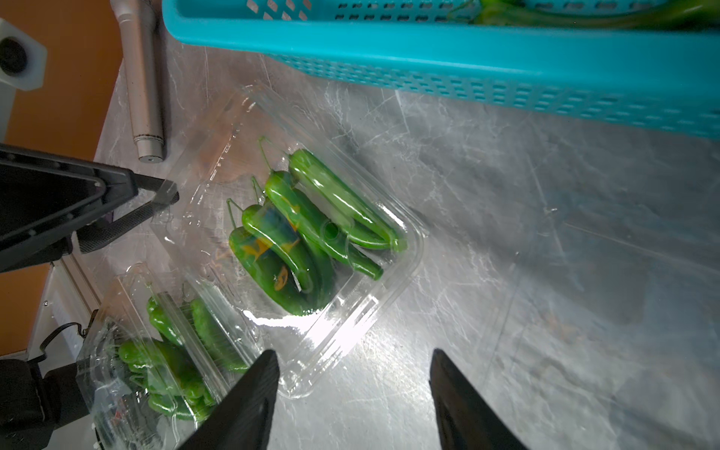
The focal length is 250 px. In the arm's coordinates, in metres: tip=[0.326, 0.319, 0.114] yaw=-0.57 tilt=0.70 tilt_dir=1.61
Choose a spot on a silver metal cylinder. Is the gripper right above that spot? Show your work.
Silver metal cylinder: pixel (141, 77)
Going straight down, the gripper lands at: (414, 307)
Gap right in the picture: about -0.339 m
Gap up in the picture: about 0.241 m
Picture right, in the arm's axes = (cos(yaw), sin(yaw)) = (cos(-0.57), sin(-0.57)) = (0.842, -0.540)
Picture up, in the arm's axes = (-sin(yaw), cos(yaw)) = (0.540, 0.842)
Move = gap right * picture right + gap up * picture up = -0.339 * (0.842, -0.540) + 0.241 * (0.540, 0.842) = (-0.155, 0.386) m
Target = tip + move = (0.326, 0.319) + (-0.155, 0.386) = (0.171, 0.705) m
Distance to move = sqrt((-0.155)^2 + 0.386^2) = 0.416 m
Lined up (within 0.02 m)? 0.416 >= 0.02, so no
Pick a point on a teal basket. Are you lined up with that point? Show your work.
Teal basket: pixel (428, 51)
Going straight down, the gripper lands at: (414, 307)
Gap right in the picture: about 0.031 m
Gap up in the picture: about 0.102 m
Picture right, in the arm's axes = (cos(yaw), sin(yaw)) = (cos(-0.57), sin(-0.57)) = (0.842, -0.540)
Picture up, in the arm's axes = (-sin(yaw), cos(yaw)) = (0.540, 0.842)
Move = gap right * picture right + gap up * picture up = 0.031 * (0.842, -0.540) + 0.102 * (0.540, 0.842) = (0.081, 0.069) m
Target = tip + move = (0.326, 0.319) + (0.081, 0.069) = (0.407, 0.388) m
Distance to move = sqrt(0.081^2 + 0.069^2) = 0.106 m
Lined up (within 0.02 m)? 0.106 >= 0.02, so no
